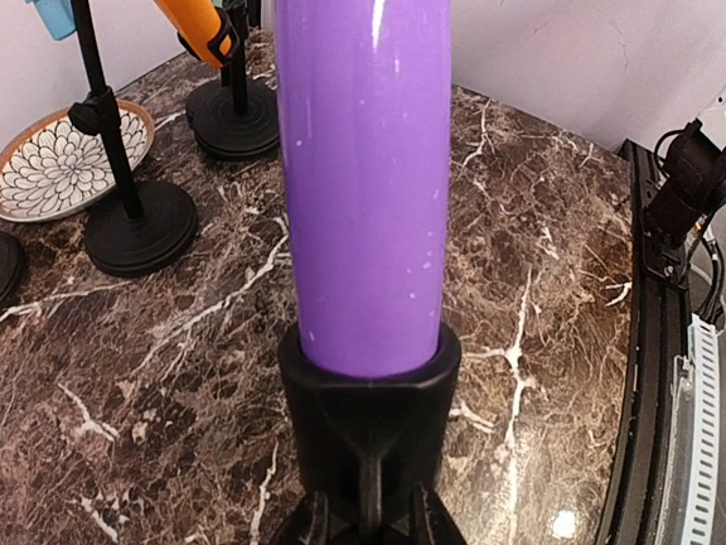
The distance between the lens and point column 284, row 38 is 6.9 centimeters.
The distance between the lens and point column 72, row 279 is 32.5 centimeters.
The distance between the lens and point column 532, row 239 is 41.9 centimeters.
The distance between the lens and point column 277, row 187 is 42.2 centimeters.
